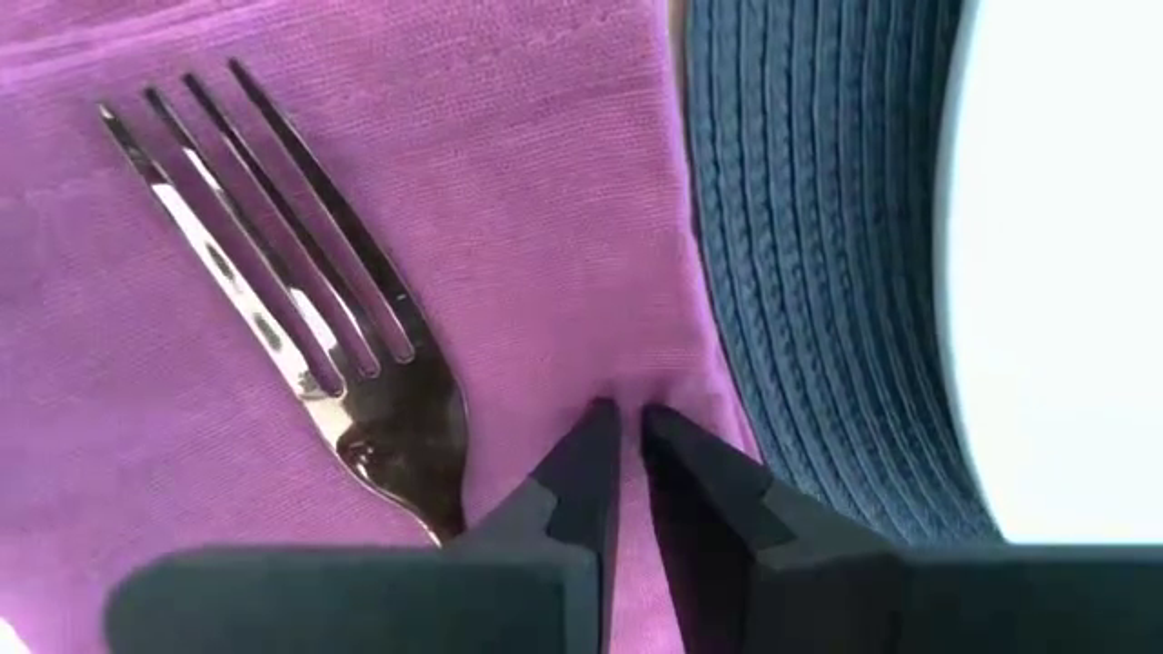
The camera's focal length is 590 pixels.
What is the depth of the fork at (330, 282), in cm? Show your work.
Physical size ≈ 2.4 cm
Opposite edges: (255, 335), (378, 249)
Apparent size = √((378 − 255)² + (335 − 249)²) = 150 px
Depth = focal length × physical size ÷ apparent size = 590 × 2.4 ÷ 150 = 9.4 cm
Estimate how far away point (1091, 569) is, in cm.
3.5
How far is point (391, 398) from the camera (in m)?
0.098
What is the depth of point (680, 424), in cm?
9.5
